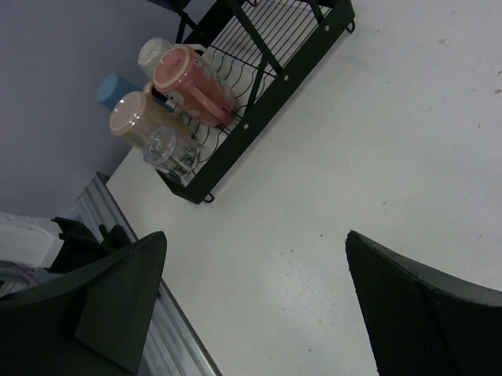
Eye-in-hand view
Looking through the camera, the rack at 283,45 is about 55.0 cm away.
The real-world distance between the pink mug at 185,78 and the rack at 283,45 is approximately 20.5 cm.
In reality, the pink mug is 7.9 cm wide.
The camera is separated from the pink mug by 45.3 cm.
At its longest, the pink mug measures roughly 14.8 cm.
